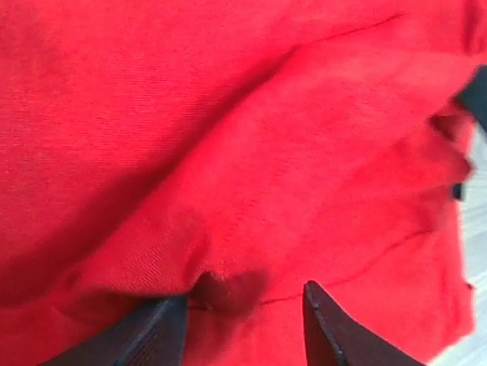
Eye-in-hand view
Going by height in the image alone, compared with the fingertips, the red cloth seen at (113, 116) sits higher.
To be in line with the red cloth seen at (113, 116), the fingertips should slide 3.2 cm to the left.
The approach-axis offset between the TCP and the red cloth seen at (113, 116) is 2.1 cm.
